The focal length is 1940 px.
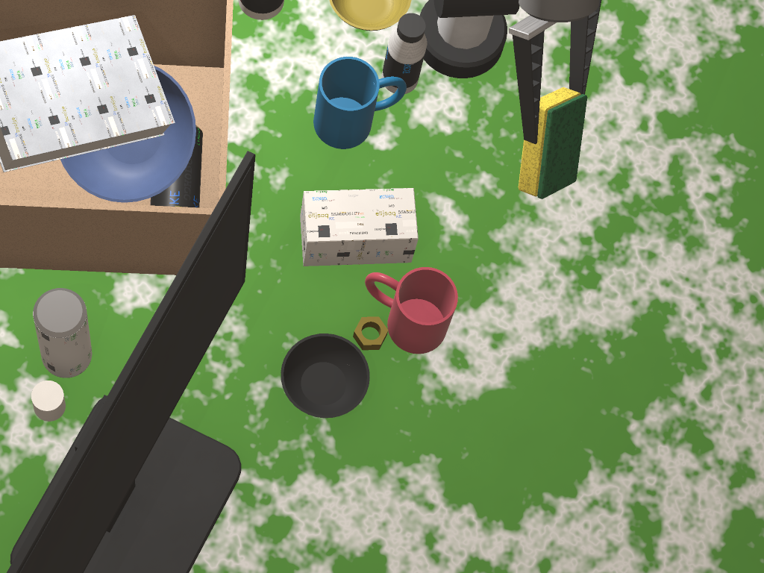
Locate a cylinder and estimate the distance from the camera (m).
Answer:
(48, 401), 2.001 m

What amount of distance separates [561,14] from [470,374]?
53.1 cm

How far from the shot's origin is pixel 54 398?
2.003 metres

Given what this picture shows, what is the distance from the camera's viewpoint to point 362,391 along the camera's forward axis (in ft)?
6.715

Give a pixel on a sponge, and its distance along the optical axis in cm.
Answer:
(554,145), 177.2 cm

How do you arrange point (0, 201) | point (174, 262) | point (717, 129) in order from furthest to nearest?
point (717, 129) > point (174, 262) > point (0, 201)

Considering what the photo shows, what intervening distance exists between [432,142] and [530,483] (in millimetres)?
408

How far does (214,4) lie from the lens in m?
2.062

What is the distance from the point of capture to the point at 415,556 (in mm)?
2016

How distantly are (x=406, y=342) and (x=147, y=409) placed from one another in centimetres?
37.5

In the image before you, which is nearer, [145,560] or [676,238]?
[145,560]

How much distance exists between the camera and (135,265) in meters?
2.079

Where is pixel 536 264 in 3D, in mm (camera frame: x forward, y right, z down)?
(2149, 171, -24)

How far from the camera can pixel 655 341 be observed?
6.986 feet

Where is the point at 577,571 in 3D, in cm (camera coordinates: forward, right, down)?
(202.7, 20.5, 29.8)

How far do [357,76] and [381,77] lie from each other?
0.247 feet

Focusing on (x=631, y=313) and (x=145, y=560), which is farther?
(x=631, y=313)

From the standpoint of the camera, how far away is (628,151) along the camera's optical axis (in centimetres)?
221.1

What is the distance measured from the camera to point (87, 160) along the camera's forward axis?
2089 millimetres
